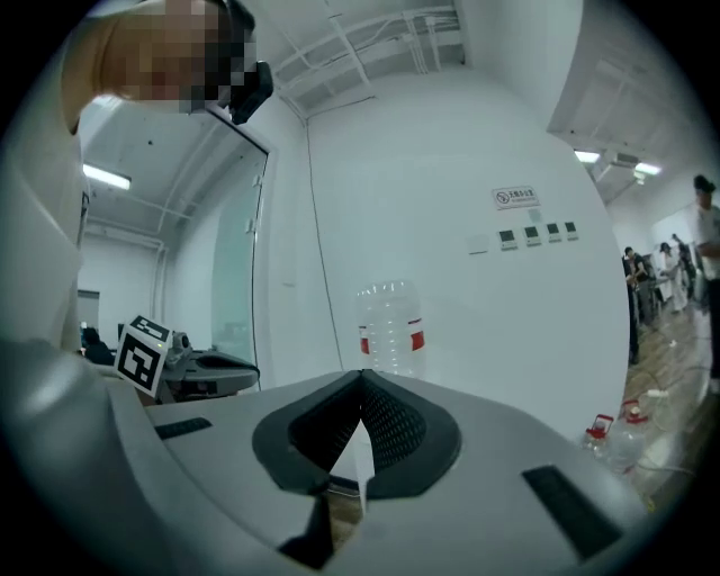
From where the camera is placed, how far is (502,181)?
59.9 centimetres

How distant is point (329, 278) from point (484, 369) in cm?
84.8

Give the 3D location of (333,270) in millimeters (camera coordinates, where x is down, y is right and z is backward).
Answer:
(-96, -150, -871)

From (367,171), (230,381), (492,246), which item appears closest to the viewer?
(230,381)

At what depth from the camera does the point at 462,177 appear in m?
0.670

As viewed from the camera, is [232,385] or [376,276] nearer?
[232,385]

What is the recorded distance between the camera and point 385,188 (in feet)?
2.645

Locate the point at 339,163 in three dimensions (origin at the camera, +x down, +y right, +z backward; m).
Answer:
(-0.787, -0.146, -0.921)

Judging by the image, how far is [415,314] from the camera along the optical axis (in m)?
0.552

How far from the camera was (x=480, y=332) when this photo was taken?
2.023 feet

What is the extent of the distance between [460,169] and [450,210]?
0.253 metres

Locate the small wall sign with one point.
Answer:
(521,196)

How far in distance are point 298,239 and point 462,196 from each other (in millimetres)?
913

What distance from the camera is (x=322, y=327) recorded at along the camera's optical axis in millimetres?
870

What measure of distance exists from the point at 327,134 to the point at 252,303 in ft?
4.144

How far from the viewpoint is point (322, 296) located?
88.0 centimetres

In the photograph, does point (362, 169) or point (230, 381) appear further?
point (362, 169)

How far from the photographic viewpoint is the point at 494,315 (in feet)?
1.973
